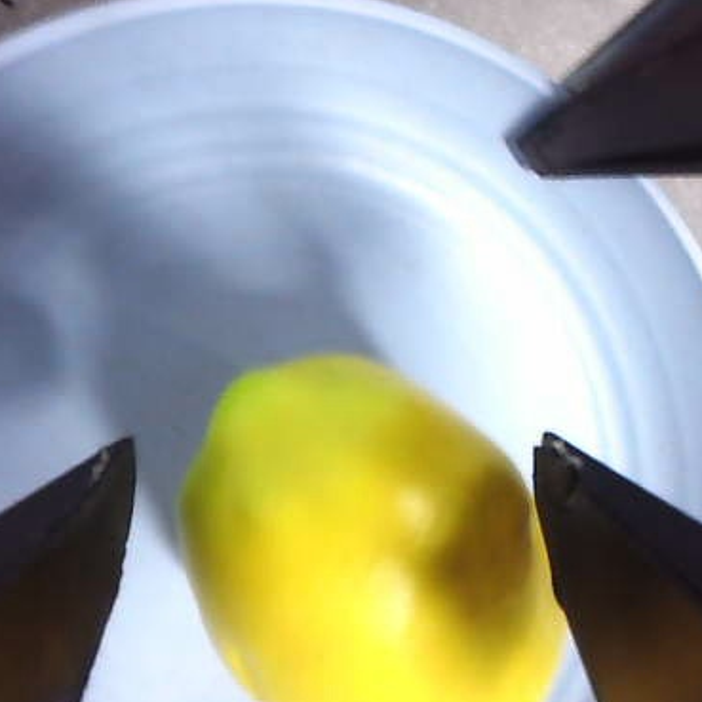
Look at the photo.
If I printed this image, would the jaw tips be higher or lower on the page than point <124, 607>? higher
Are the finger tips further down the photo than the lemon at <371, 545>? no
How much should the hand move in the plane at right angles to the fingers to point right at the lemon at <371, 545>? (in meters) right: 0.005 m; down: 0.005 m
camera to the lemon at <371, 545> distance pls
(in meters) 0.122 m
